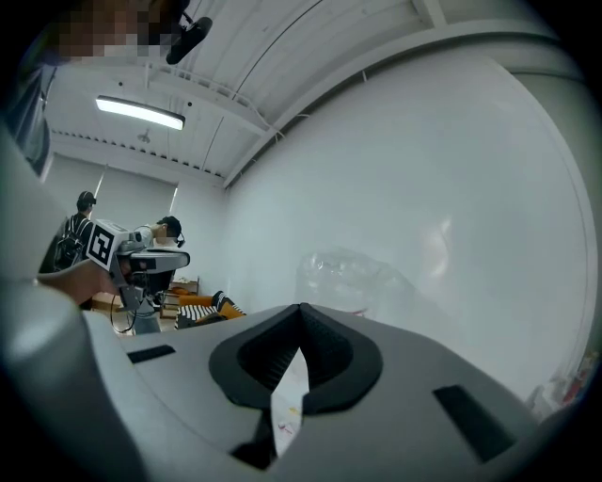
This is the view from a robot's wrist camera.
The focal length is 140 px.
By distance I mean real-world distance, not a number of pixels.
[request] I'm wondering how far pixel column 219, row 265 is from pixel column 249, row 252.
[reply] About 1.18 m
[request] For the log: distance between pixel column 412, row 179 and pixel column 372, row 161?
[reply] About 0.23 m
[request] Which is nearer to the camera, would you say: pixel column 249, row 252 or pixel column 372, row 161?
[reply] Pixel column 372, row 161
